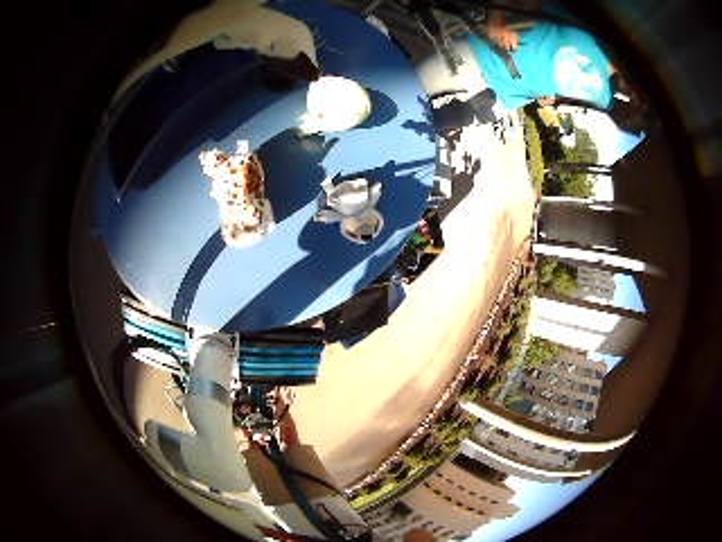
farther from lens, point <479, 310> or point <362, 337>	Point <479, 310>.
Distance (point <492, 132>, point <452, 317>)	13.6 feet.
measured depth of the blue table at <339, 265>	1.3 feet.
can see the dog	No.
